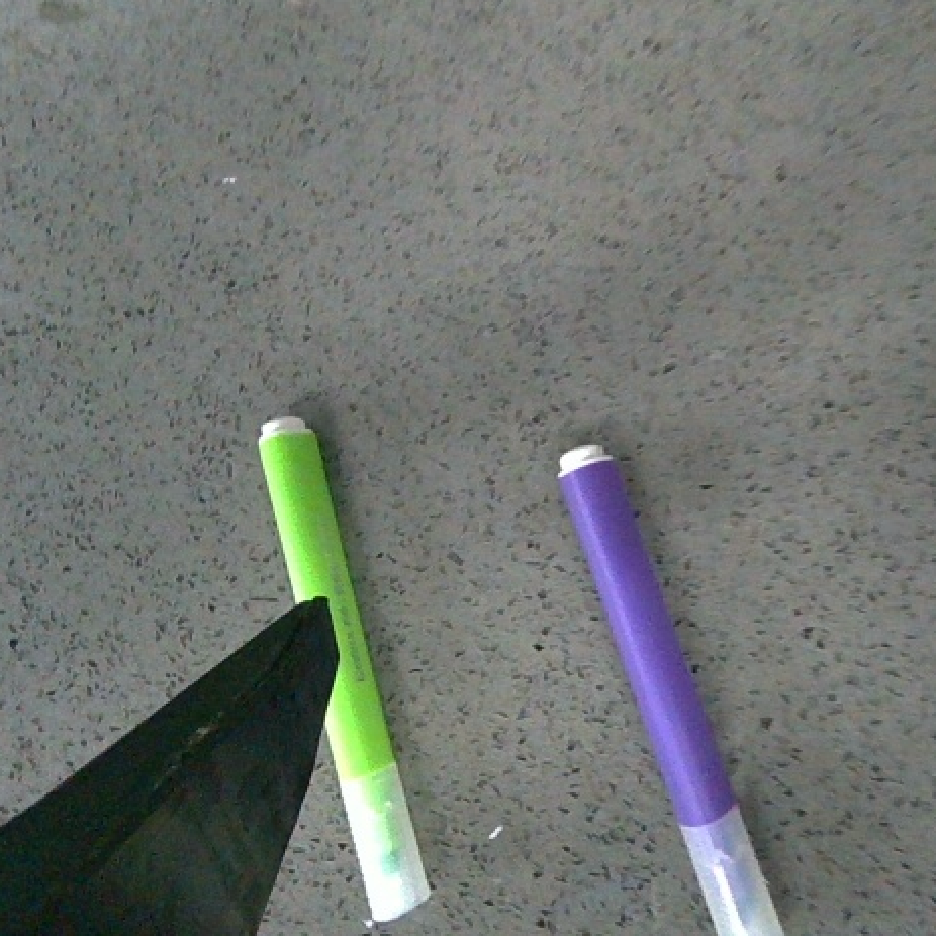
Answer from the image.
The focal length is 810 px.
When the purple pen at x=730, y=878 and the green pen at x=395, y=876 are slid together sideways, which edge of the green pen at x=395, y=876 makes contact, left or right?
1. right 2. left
1
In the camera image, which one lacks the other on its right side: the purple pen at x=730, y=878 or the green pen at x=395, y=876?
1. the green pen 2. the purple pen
2
